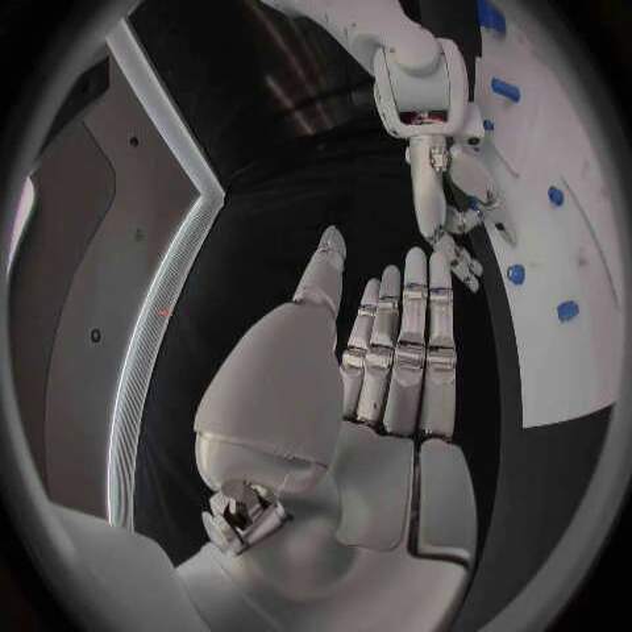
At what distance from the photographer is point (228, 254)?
120.5cm

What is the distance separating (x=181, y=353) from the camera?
1.012 m

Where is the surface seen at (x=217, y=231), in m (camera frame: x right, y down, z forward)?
(-0.926, -0.623, 1.419)

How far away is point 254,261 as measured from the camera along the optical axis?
107.3 cm

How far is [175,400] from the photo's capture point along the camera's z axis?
2.899 feet

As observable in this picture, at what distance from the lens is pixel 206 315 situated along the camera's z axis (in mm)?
1048

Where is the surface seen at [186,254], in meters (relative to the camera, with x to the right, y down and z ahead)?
(-1.225, -0.455, 1.352)

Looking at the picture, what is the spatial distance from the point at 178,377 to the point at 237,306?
1.926 ft

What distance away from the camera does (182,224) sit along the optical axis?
1335mm

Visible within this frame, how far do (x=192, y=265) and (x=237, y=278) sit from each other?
2.324 ft

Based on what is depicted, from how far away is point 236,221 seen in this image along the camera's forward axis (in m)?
1.354

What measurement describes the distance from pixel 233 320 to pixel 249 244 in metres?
0.471

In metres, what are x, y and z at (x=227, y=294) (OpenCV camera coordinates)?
(-0.584, -0.113, 1.047)

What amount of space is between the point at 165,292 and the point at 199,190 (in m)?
0.869

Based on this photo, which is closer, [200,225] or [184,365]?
[184,365]

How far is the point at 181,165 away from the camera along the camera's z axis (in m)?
1.194

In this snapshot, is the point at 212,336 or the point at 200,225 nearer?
the point at 212,336

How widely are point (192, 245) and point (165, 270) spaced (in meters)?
0.319

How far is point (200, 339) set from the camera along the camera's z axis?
3.248 feet

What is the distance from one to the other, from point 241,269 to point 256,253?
125mm
